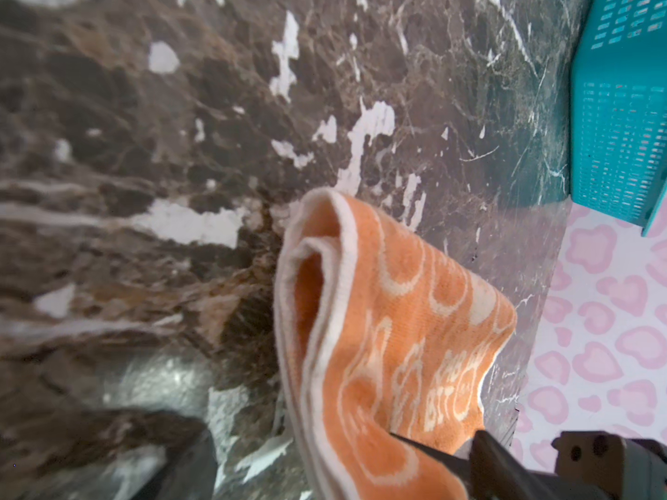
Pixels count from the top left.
If an object at the centre and the teal basket located at (x=655, y=35) were listed from left to right, would the teal basket located at (x=655, y=35) be listed after or before the centre object?
After.

Within the frame, could more equal-width items be lined up side by side to the left of the teal basket located at (x=655, y=35) than to its right?
Yes.

